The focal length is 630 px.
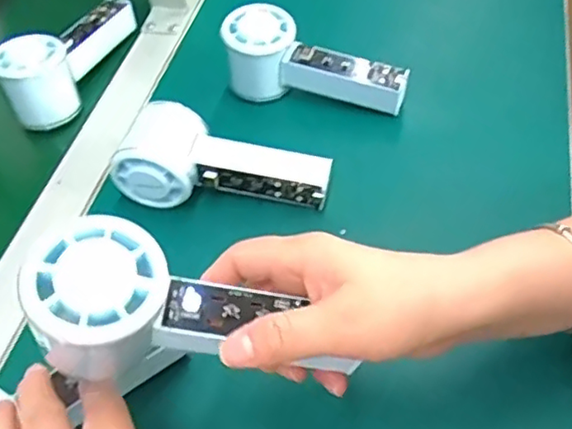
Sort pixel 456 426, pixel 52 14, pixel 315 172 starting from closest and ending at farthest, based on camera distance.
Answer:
1. pixel 456 426
2. pixel 315 172
3. pixel 52 14

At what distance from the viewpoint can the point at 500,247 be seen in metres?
0.305

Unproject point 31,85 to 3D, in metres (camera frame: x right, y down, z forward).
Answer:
(-0.198, -0.101, 0.501)

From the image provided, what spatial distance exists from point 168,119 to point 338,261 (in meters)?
0.225

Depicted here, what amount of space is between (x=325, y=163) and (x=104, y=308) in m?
0.222

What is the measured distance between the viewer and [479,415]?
35.1 centimetres

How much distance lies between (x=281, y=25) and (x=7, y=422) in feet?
1.100

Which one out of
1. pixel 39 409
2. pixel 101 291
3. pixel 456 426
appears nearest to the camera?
pixel 101 291

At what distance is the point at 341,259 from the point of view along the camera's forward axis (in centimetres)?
28.4

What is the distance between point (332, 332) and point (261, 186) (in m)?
0.202

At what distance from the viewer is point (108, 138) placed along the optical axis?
511mm

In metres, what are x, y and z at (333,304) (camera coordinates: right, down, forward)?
(0.020, 0.038, 0.267)

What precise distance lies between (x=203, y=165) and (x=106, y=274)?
18.7cm

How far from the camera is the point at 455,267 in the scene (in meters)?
0.287

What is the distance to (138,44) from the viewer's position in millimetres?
594

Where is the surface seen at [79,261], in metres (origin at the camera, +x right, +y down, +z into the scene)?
(-0.086, 0.020, 0.266)

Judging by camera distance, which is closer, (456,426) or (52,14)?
(456,426)

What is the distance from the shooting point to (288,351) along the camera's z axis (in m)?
0.263

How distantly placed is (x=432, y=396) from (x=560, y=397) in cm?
7.0

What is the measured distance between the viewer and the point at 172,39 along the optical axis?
587 millimetres

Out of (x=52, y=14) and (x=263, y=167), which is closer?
(x=263, y=167)

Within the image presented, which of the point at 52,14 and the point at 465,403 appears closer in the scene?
the point at 465,403

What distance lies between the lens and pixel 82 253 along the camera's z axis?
268 mm
